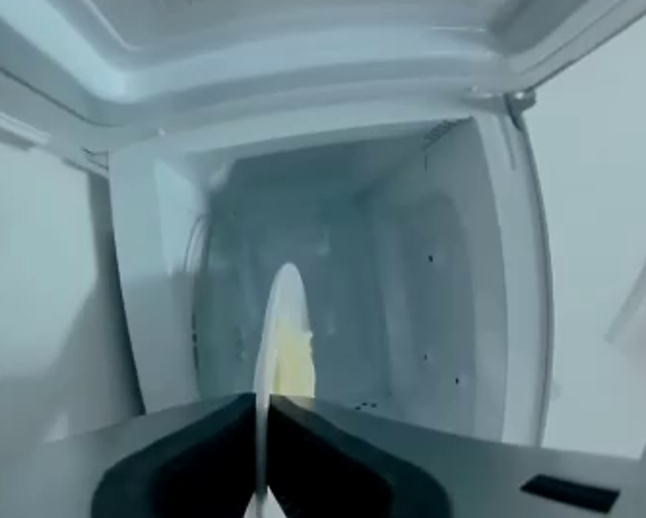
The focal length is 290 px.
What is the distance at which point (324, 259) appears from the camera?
0.378m

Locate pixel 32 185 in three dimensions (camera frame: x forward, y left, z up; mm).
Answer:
(77, 112, 30)

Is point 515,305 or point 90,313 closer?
point 90,313

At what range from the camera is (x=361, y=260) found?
15.15 inches

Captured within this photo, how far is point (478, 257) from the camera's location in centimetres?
18.4

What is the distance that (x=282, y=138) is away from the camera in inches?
5.30

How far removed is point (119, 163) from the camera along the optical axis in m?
0.118

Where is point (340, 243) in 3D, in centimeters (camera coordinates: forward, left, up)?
(38.0, -2.3, 2.0)

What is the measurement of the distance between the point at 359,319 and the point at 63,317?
0.340 meters

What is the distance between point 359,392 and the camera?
393 millimetres

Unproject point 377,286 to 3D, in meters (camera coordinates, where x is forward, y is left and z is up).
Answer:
(0.388, -0.071, -0.035)

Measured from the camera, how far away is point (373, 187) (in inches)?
13.68

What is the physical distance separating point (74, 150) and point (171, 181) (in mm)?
56

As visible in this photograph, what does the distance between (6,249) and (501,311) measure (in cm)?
23.9

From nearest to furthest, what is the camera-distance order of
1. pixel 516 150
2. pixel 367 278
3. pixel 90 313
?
pixel 90 313 → pixel 516 150 → pixel 367 278

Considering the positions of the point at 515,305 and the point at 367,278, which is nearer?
the point at 515,305

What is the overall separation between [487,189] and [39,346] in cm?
22.7

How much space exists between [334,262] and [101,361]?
299 millimetres

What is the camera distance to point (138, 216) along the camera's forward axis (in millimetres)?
128

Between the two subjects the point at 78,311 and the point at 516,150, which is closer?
the point at 78,311

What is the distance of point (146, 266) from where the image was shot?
0.428 ft

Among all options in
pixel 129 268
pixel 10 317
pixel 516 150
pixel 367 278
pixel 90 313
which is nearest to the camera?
pixel 10 317

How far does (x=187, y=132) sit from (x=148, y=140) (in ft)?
0.066
